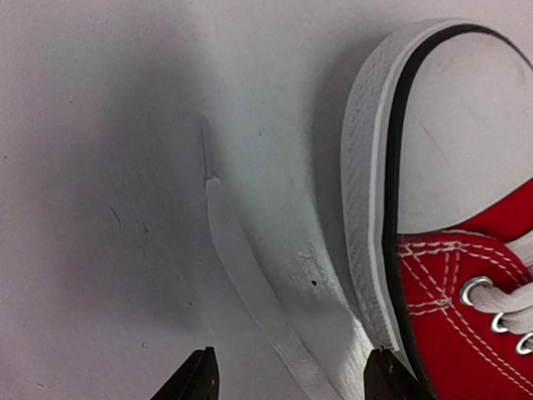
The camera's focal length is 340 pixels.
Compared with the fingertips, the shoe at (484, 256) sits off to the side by 4.6 centimetres to the right.
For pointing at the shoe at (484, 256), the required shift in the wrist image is up.
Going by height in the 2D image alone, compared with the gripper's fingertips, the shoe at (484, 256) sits higher.
